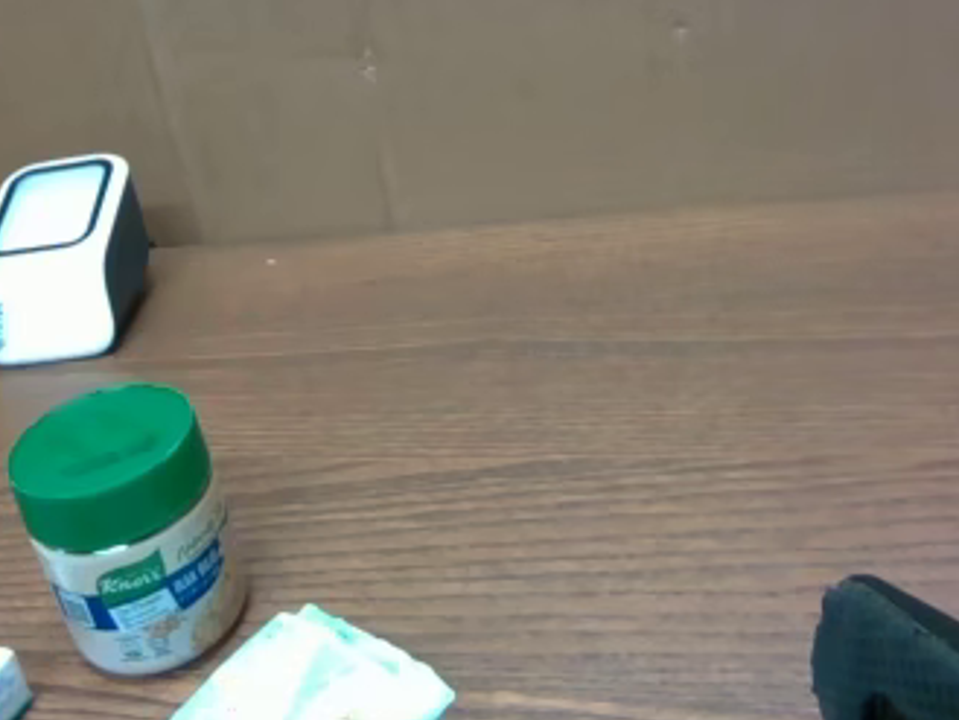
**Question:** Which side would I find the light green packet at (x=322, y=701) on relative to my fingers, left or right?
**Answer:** left

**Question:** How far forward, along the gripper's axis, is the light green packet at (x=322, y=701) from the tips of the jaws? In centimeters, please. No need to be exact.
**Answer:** 12 centimeters

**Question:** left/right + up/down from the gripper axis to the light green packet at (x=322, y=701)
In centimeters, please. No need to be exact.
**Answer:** 1 centimeter to the left, 15 centimeters down

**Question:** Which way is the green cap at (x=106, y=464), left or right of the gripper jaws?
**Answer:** left

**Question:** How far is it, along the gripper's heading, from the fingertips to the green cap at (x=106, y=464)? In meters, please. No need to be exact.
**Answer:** 0.18 meters

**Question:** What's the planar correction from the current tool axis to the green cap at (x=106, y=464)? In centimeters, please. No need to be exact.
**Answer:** 9 centimeters left, then 12 centimeters down

